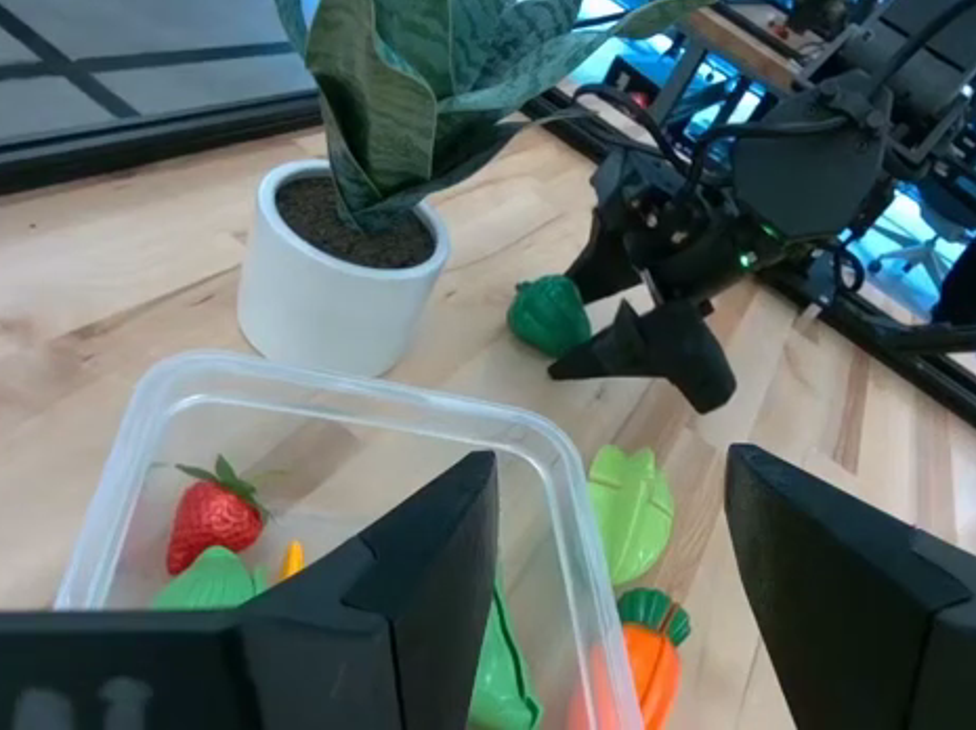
Measured against the claw, the red strawberry lies left.
With respect to the gripper tips, the lateral displacement of the container seen at (359, 437) is 86 mm left.
Pointing the TCP at the red strawberry means moving it in the image down.
The red strawberry appears at a camera distance of 243 mm.
The remaining forward travel before the fingers are even with the container seen at (359, 437) is 152 mm.
